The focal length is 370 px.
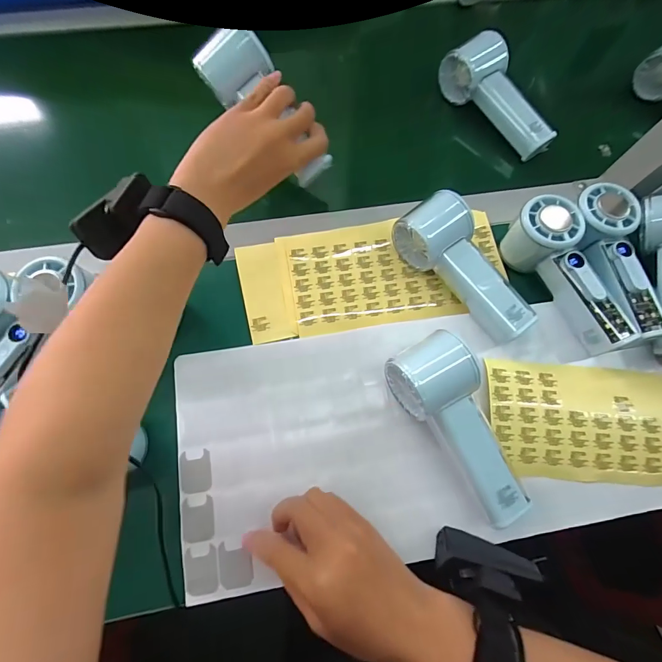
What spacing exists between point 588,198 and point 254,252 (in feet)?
1.086

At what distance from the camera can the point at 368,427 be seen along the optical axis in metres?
0.326

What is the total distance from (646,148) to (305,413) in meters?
0.426

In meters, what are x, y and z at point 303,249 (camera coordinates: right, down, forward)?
(-0.028, -0.084, 0.380)

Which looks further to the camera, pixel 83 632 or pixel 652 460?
pixel 652 460

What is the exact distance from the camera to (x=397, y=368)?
29.1cm

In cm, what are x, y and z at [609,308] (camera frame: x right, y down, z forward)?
(24.9, -2.0, 33.1)

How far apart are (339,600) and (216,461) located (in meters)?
0.145

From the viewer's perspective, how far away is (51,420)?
17.5cm

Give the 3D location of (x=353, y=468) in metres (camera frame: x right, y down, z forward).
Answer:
(0.019, 0.119, 0.322)

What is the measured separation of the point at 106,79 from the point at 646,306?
1225 mm

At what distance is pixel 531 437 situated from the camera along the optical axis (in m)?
0.324

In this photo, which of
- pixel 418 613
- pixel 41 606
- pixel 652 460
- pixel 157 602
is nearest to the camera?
pixel 41 606

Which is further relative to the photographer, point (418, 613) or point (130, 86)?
point (130, 86)

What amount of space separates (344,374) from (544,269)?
22.3cm

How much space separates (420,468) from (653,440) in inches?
8.18

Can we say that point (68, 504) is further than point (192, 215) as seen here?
No

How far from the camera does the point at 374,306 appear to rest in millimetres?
370

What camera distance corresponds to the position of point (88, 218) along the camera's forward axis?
0.837ft

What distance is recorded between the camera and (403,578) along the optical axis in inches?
10.22

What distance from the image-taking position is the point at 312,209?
448 millimetres

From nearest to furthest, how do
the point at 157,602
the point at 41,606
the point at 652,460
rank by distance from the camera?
the point at 41,606 → the point at 157,602 → the point at 652,460

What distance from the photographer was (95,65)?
92.1 cm
